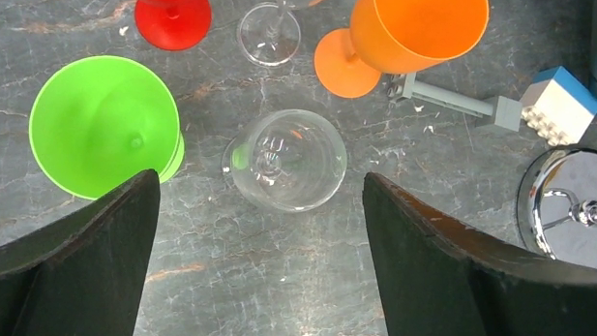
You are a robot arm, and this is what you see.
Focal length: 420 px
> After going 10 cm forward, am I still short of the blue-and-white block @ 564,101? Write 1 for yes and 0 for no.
1
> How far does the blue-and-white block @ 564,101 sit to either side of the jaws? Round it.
That's 0.32 m right.
